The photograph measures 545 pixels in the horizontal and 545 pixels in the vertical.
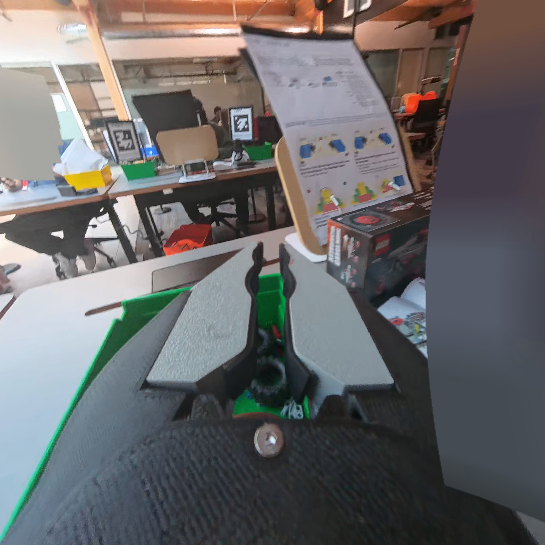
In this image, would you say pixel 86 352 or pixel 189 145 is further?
pixel 189 145

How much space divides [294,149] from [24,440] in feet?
1.79

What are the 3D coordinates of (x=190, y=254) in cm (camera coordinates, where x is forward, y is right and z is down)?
(64.0, -21.1, -5.0)

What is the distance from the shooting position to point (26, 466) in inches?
10.25

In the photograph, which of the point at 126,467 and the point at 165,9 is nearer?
the point at 126,467

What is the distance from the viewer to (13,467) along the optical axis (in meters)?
0.26

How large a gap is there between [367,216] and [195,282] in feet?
1.18

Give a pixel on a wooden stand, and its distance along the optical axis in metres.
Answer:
(295, 200), 0.447 metres

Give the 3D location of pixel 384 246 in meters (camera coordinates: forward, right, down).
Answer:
(0.355, 0.163, -0.039)

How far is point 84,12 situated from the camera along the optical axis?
3.91 meters

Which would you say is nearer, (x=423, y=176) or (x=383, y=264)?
(x=383, y=264)

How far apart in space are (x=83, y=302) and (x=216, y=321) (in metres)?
0.55

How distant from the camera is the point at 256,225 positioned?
2.65 m

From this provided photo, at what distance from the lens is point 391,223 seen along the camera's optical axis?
36.2 cm

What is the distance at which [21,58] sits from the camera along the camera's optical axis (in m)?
4.39

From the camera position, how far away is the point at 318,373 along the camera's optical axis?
0.07 m

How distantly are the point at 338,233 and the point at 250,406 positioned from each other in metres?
0.27

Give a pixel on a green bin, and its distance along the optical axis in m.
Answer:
[143,304], 0.326 m

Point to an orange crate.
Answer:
[188,237]

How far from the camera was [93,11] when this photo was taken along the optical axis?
3.99 metres
